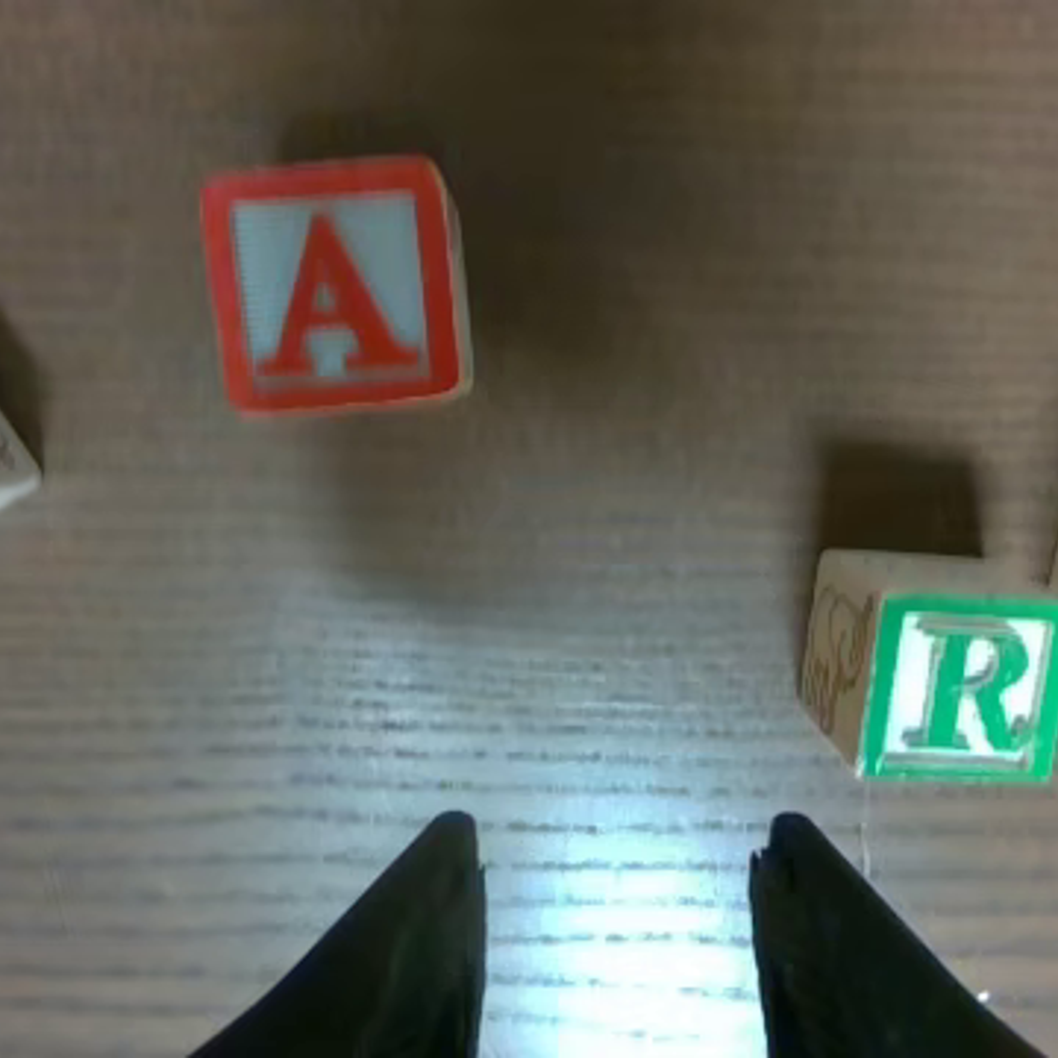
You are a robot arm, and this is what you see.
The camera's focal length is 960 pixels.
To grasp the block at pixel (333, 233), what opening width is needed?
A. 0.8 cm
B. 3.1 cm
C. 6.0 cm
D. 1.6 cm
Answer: B
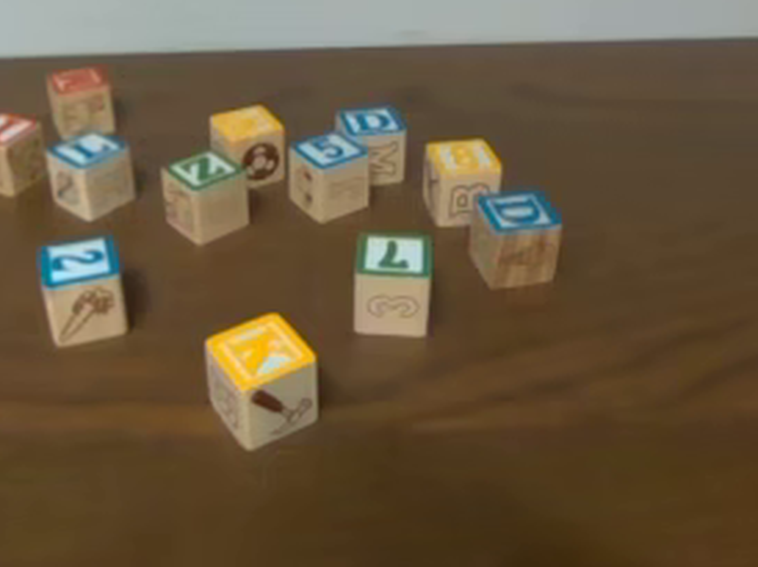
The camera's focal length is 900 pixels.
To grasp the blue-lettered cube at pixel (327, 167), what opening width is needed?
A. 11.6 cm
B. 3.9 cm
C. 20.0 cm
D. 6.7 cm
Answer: B
